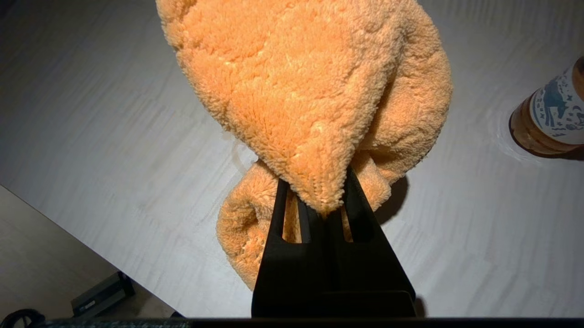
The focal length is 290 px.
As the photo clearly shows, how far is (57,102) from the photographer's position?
1.450 ft

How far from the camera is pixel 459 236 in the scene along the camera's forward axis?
303 millimetres

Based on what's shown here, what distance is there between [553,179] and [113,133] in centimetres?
53.4

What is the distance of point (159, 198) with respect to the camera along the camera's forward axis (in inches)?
14.54

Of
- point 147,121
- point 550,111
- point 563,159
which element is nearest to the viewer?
point 550,111

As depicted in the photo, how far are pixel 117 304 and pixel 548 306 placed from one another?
4.239ft

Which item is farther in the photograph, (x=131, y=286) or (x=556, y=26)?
(x=131, y=286)

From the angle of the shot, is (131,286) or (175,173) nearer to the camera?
(175,173)

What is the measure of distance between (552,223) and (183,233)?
15.60 inches

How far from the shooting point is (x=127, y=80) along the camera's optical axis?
43.1cm

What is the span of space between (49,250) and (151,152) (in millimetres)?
1319

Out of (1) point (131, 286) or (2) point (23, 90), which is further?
(1) point (131, 286)

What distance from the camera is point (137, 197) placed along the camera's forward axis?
1.230ft

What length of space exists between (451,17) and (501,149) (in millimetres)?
183

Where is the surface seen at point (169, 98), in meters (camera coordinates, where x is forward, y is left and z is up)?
(0.409, 0.169, 0.093)

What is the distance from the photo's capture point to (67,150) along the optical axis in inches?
16.33

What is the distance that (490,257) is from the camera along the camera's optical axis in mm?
293

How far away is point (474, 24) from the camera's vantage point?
36.9 centimetres

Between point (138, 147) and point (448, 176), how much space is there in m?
0.386

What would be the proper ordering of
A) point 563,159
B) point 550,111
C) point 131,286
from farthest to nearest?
point 131,286, point 563,159, point 550,111

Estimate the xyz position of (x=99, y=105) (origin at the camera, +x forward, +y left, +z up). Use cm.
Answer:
(42.6, 27.9, 8.7)

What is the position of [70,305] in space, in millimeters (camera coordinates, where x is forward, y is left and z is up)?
(1205, 905, -575)

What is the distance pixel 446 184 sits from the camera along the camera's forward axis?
0.319m
